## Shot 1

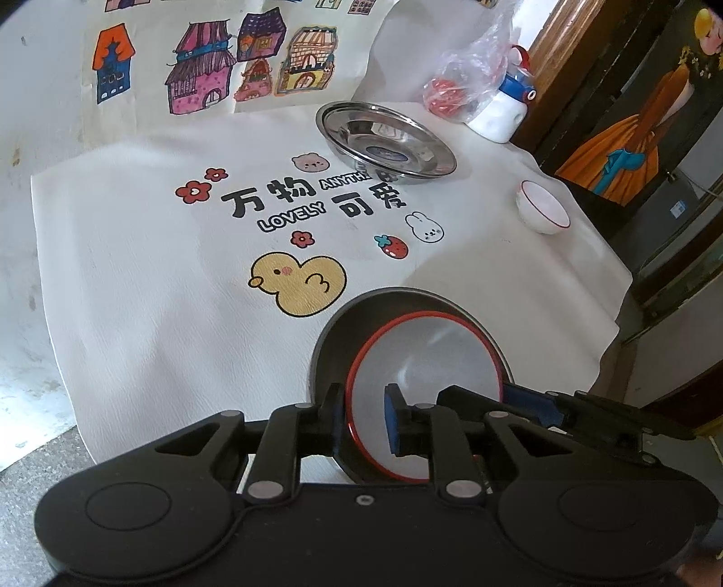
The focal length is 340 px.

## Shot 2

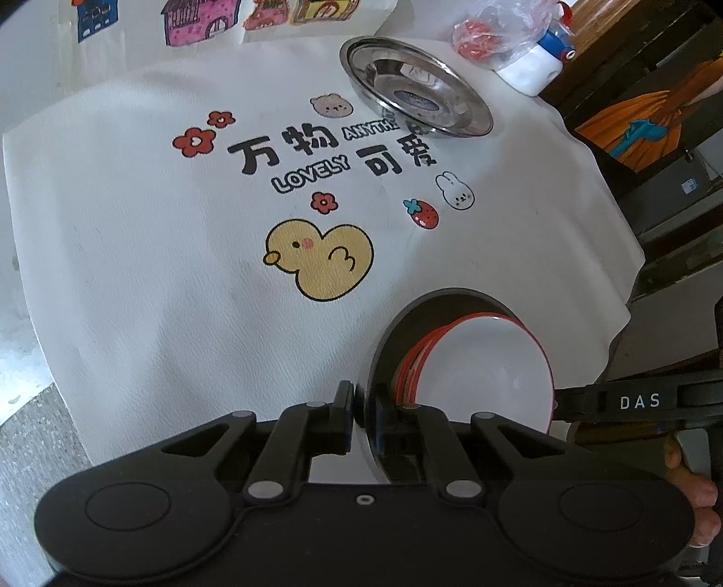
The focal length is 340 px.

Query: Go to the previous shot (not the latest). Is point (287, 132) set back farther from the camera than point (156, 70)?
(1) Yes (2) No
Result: (1)
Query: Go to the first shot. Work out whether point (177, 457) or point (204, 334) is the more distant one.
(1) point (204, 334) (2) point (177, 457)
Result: (1)
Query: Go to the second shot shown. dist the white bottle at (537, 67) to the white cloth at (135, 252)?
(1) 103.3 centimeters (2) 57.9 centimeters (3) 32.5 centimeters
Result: (2)
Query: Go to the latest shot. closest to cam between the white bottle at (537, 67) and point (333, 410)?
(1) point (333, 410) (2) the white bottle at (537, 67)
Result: (1)
